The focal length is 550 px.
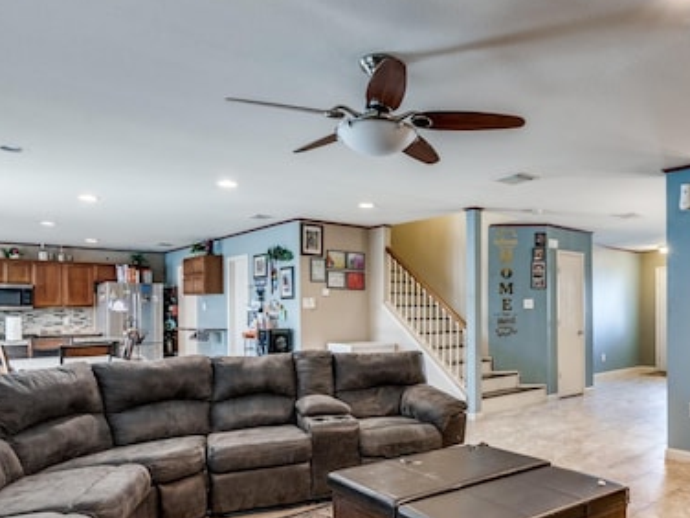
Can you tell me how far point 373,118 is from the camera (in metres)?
2.38

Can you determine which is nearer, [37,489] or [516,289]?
[37,489]

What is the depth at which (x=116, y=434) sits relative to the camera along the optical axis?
11.4 feet

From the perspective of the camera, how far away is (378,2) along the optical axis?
6.86 feet

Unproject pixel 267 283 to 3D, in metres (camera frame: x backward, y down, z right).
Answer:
(-7.77, 0.37, -1.06)

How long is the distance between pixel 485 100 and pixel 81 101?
2.17 meters

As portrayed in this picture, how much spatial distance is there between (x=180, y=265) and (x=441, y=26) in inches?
351

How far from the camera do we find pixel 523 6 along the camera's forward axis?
2.07m

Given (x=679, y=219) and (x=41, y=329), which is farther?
(x=41, y=329)

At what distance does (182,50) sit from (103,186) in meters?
3.12

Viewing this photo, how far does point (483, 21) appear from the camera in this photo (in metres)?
2.18

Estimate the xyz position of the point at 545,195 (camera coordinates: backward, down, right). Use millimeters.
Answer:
(-5459, -637, 2049)

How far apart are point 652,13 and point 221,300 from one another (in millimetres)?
7909

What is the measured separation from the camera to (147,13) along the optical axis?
7.41ft

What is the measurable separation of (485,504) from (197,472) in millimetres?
1849

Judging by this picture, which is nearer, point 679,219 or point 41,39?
point 41,39

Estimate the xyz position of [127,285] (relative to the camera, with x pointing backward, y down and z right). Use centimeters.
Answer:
(-962, 48, -361)

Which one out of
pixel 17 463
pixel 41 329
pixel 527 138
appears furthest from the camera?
pixel 41 329

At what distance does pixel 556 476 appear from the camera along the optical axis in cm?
233

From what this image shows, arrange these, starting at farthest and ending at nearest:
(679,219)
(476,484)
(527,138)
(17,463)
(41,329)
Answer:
(41,329) → (679,219) → (527,138) → (17,463) → (476,484)

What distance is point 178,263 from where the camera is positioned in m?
10.6

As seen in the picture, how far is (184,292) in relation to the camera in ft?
31.7

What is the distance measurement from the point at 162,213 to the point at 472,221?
3638 mm
